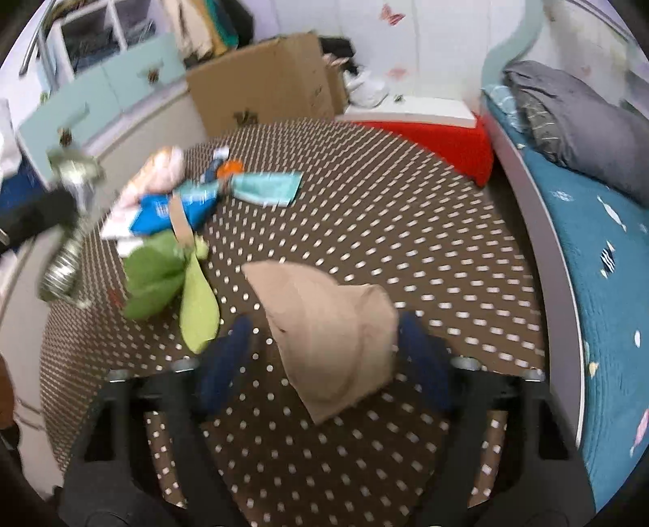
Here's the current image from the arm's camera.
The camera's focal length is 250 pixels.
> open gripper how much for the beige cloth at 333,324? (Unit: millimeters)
Close to 63 millimeters.
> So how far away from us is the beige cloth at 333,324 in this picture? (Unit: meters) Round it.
The camera is 0.11 meters from the beige cloth at 333,324.
